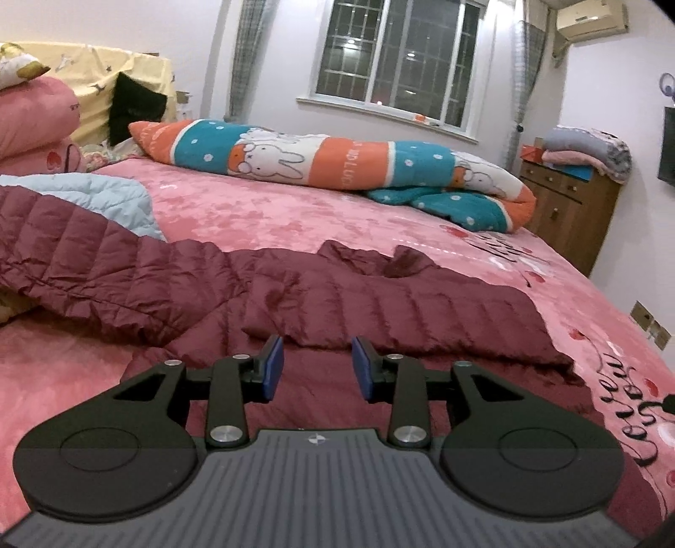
In camera coordinates, the spot at pixel (98, 186) has a depth of twelve inches.
How much farther the spot at pixel (503, 94) is than the spot at pixel (285, 240) from the camera: fifty-three inches.
Comparing the spot at pixel (194, 242) and the spot at pixel (352, 415), the more distant object is the spot at pixel (194, 242).
Comparing how far the spot at pixel (136, 139) and the spot at pixel (277, 100) are from the camera, the nearer is the spot at pixel (136, 139).
Measured in 3D, the distance from the spot at pixel (277, 100) to the spot at pixel (98, 186) is eighty-eight inches.
As the crow flies, the spot at pixel (136, 139) to the spot at pixel (352, 415) is fifty-three inches.
